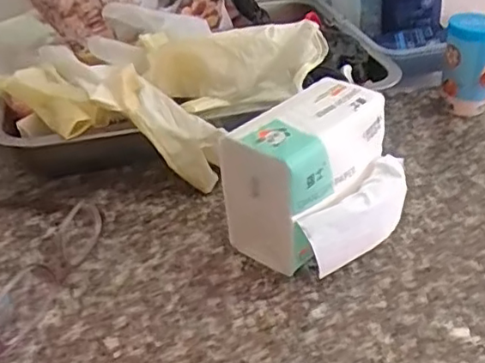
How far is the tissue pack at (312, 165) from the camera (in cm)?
40.2
